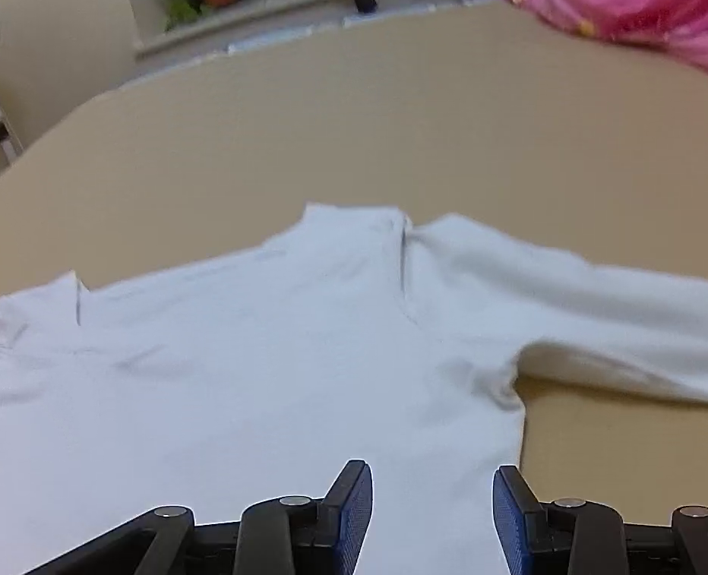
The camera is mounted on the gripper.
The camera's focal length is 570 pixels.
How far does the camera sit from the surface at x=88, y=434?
32.9 cm
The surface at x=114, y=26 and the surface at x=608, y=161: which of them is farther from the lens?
The surface at x=114, y=26
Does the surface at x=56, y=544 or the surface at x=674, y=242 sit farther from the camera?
The surface at x=674, y=242
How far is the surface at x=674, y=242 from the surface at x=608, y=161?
15.4 cm
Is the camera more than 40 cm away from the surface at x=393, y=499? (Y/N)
N
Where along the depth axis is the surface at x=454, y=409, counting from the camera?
28.2 cm
